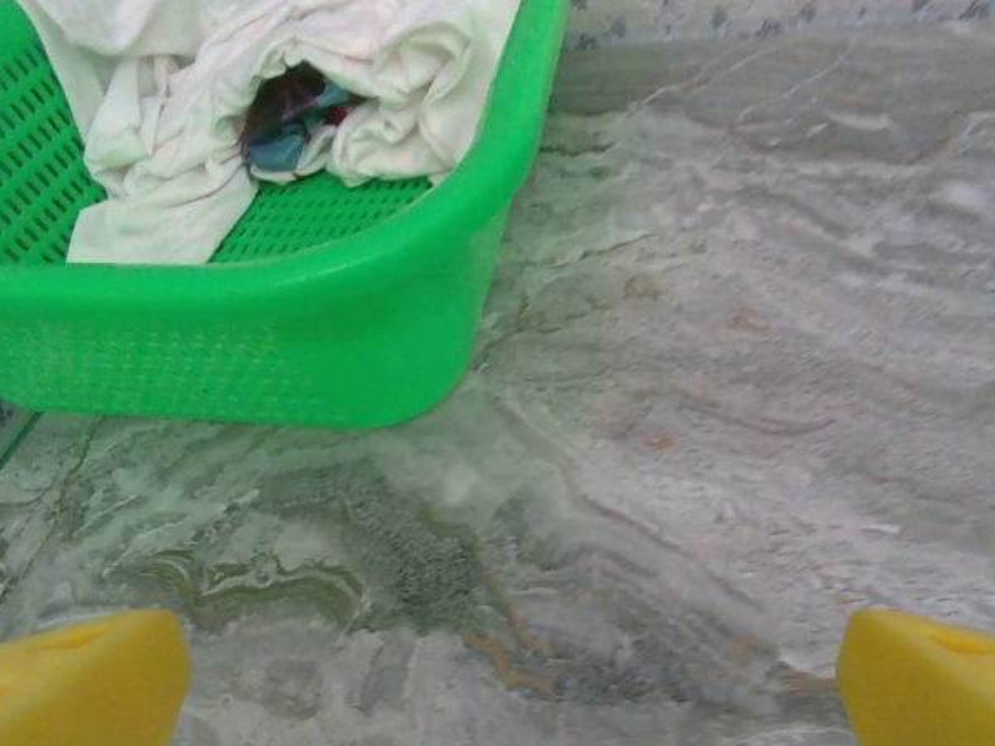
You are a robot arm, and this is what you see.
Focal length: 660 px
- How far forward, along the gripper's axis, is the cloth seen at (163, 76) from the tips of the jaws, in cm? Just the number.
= 30.1
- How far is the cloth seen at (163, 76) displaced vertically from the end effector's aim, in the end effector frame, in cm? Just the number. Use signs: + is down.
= -7.9
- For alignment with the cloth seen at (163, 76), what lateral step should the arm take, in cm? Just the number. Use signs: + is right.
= -17.8
